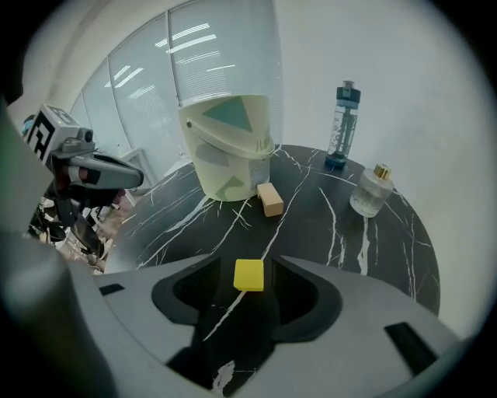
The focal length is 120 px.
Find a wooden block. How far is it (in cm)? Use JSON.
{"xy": [270, 199], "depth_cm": 19.6}
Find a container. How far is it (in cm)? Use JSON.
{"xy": [229, 148], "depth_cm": 16.9}
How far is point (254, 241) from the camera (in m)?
0.173
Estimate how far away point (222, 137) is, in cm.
15.9
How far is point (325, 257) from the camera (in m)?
0.139
